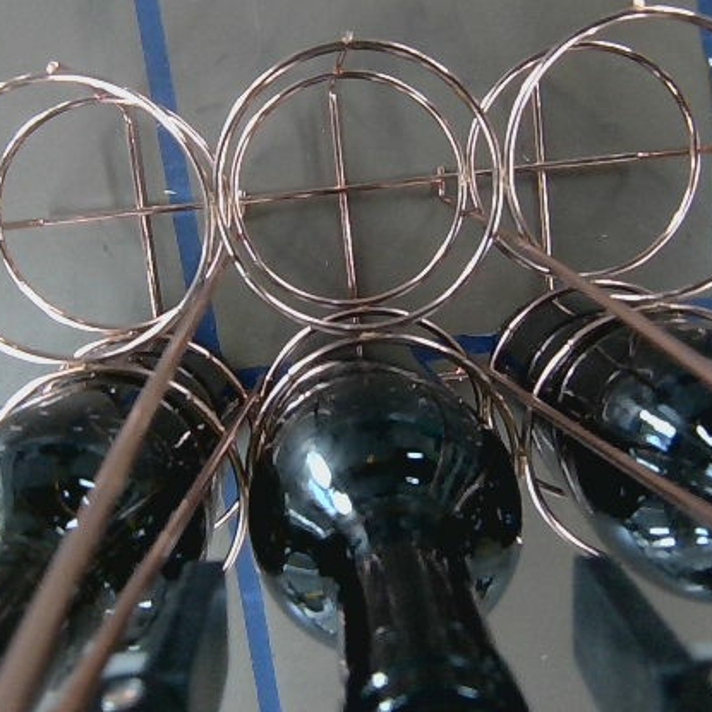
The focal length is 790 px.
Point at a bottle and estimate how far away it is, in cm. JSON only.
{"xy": [386, 501], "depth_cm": 17.6}
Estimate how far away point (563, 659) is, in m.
0.386
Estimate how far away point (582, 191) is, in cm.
35.2
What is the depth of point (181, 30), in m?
0.338
